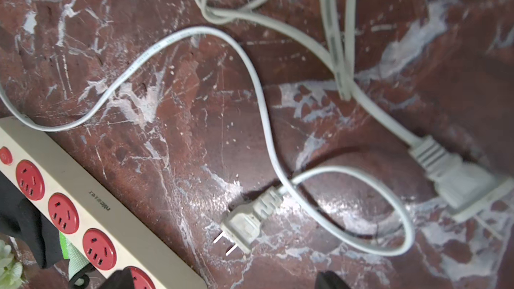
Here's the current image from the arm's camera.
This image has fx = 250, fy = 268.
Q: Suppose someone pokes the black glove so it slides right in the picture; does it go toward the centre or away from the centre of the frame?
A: toward the centre
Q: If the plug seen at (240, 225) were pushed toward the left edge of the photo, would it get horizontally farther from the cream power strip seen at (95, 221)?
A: no
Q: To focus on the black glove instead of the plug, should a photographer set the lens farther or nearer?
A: farther
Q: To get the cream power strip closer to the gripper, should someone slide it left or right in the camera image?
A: right
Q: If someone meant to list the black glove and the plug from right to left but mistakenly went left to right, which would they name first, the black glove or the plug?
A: the black glove
